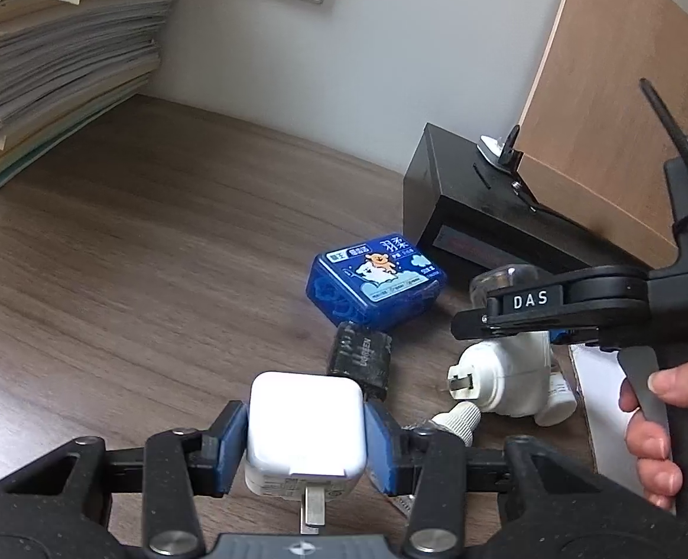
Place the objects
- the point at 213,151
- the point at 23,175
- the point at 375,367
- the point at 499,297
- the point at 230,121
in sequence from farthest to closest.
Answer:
1. the point at 230,121
2. the point at 213,151
3. the point at 23,175
4. the point at 375,367
5. the point at 499,297

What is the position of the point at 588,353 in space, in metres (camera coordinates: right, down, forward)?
(0.232, 0.065, 0.365)

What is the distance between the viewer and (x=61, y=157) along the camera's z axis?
0.335 meters

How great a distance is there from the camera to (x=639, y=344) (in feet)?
0.591

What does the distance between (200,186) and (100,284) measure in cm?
14.8

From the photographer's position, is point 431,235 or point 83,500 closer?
point 83,500

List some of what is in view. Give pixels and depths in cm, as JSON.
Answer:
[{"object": "wooden board", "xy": [620, 102], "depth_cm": 33.5}, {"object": "black adapter", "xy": [360, 358], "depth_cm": 24.3}, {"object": "white charger cube", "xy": [304, 421], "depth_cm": 13.4}, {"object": "black riser", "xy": [456, 208], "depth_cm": 32.2}, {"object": "blue printed box", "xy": [376, 282], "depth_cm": 28.4}]

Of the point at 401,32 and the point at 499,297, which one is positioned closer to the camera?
the point at 499,297

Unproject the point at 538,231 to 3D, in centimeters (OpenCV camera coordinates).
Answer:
(16.2, -4.1, 33.9)

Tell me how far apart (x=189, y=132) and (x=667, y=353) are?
46.5 cm

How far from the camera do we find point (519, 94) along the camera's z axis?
0.460 m

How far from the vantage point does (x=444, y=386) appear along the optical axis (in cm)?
28.0

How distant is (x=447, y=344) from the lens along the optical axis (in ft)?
1.025

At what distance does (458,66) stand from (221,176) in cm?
29.5

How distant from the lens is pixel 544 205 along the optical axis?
0.365 meters

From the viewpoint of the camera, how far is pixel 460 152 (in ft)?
1.389

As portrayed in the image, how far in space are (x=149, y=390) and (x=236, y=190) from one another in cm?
22.0

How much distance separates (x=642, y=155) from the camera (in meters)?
0.352
